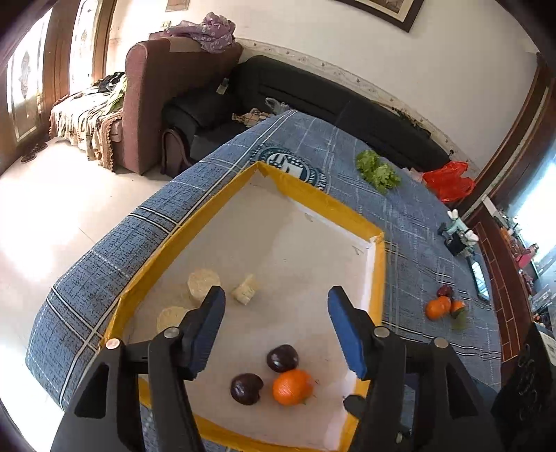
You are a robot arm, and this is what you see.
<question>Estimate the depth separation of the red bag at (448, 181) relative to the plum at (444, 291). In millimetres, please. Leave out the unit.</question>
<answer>639</answer>
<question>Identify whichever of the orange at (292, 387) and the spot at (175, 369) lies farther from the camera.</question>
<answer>orange at (292, 387)</answer>
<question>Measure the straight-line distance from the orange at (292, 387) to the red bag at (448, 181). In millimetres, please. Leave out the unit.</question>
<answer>1380</answer>
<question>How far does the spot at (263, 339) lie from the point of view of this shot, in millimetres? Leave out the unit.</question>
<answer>193</answer>
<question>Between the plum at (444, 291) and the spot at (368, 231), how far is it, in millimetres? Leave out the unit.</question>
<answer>220</answer>
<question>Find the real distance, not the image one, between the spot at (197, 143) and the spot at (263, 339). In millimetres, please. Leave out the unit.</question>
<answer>1170</answer>
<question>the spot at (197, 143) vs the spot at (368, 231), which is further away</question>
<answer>spot at (197, 143)</answer>
